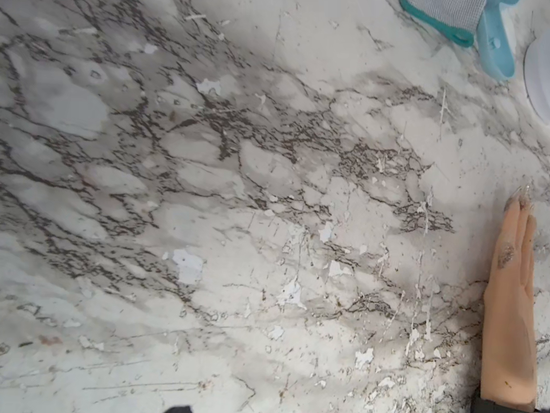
How distant is the spot at (395, 157) from the spot at (249, 166)?
A: 12.4 in
B: 7.4 in
C: 4.5 in
D: 2.7 in
C: 4.5 in
Which is farther away in this picture, the spot at (389, 215) or the spot at (16, 263)?
A: the spot at (389, 215)
B: the spot at (16, 263)
A: the spot at (389, 215)
The spot at (392, 256) is how far from the spot at (428, 330)?
A: 8.3 in
B: 1.4 in
C: 2.6 in
D: 4.6 in
C: 2.6 in
So how far away from us is the spot at (249, 166) in this picture?
A: 27.7 in
B: 15.3 in
C: 8.4 in
D: 4.6 in
C: 8.4 in
Depth check: is the spot at (186, 146) in front of the spot at (395, 157) from the camera's point of view?
A: No
B: Yes
B: Yes
